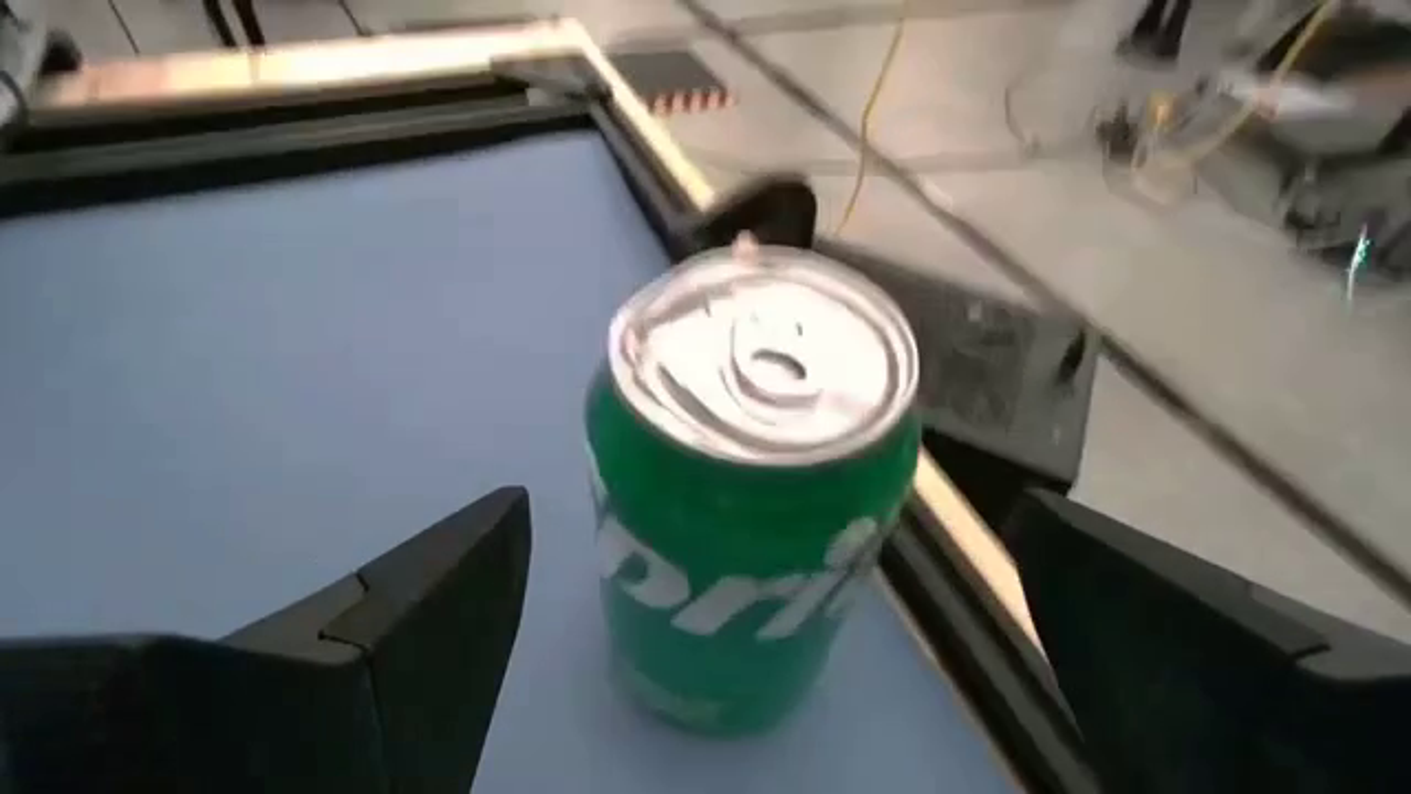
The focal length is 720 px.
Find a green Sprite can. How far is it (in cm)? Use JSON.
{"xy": [752, 420], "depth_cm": 11.6}
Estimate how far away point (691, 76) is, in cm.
252.2
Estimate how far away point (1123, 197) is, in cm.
217.7
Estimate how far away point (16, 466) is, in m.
0.242
